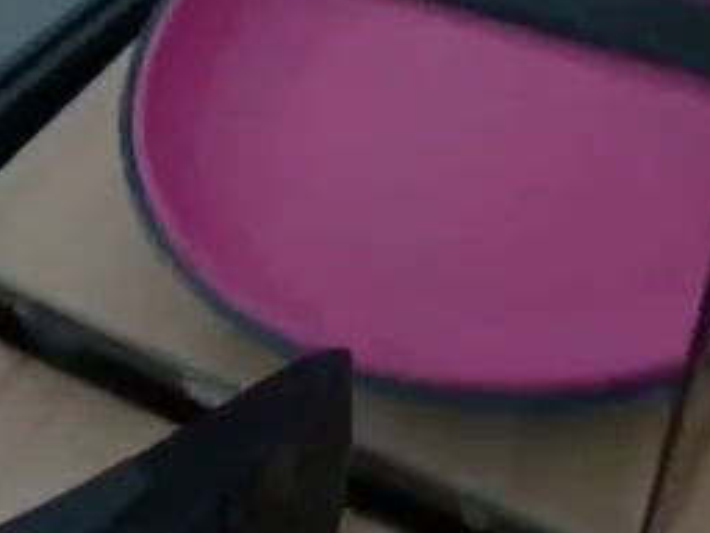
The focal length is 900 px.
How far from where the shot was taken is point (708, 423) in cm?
23.3

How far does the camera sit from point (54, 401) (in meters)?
0.269

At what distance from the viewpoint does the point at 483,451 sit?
23.3 centimetres

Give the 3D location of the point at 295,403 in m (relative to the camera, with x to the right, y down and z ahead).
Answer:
(-0.005, 0.013, 0.091)

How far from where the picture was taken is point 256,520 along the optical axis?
7.8cm

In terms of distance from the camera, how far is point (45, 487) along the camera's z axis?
10.01 inches

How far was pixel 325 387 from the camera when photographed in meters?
0.096

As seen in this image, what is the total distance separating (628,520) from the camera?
0.712ft

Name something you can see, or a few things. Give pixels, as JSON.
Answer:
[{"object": "magenta plate", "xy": [533, 123]}]

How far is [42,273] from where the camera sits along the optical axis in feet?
0.884
